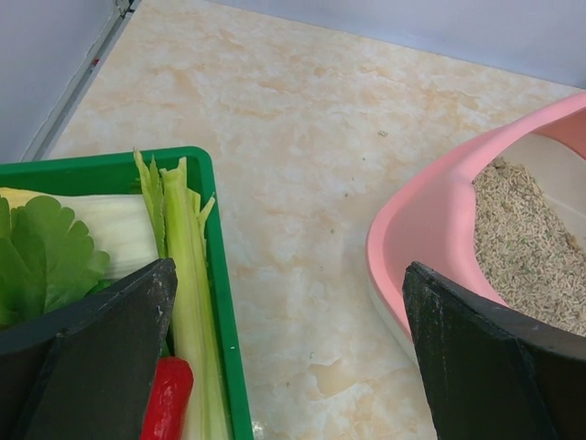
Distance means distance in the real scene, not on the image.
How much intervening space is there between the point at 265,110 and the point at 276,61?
0.09 metres

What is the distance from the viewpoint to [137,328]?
0.11m

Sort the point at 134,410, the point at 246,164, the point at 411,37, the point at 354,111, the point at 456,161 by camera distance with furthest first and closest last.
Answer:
the point at 411,37, the point at 354,111, the point at 246,164, the point at 456,161, the point at 134,410

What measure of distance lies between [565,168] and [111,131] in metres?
0.48

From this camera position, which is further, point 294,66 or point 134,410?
point 294,66

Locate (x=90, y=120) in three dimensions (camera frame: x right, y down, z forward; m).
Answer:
(-0.226, -0.111, 0.434)

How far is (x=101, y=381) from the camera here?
9.1 centimetres

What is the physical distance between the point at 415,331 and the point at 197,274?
0.640 feet

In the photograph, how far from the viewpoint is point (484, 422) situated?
0.290 feet

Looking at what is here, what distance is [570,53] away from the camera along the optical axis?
21.76 inches

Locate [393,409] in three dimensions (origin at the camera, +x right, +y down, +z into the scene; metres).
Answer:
(0.086, 0.162, 0.338)

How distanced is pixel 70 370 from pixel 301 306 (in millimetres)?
300

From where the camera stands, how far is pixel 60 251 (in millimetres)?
264

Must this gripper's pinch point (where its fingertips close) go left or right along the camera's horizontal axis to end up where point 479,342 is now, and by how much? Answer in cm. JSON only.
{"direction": "right", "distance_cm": 4.6}

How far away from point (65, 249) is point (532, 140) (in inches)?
17.29

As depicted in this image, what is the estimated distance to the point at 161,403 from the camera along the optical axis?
234 mm

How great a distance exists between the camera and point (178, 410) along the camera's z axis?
0.793 ft

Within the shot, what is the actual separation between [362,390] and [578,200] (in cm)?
30.0

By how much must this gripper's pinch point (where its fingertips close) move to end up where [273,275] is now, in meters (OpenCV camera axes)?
(-0.016, 0.034, 0.230)

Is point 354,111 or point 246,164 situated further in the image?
point 354,111

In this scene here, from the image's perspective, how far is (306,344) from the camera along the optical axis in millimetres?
353

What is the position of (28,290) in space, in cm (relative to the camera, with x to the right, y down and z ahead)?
(-16.2, 4.3, 23.7)

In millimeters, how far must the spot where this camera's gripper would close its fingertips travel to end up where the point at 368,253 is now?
171

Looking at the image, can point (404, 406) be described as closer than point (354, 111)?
Yes

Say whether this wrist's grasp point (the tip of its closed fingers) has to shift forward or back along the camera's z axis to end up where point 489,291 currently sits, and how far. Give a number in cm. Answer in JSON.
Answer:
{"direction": "forward", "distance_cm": 9.0}

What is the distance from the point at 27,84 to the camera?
436 millimetres

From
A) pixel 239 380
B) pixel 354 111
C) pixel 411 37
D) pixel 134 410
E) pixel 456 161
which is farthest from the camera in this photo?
pixel 411 37
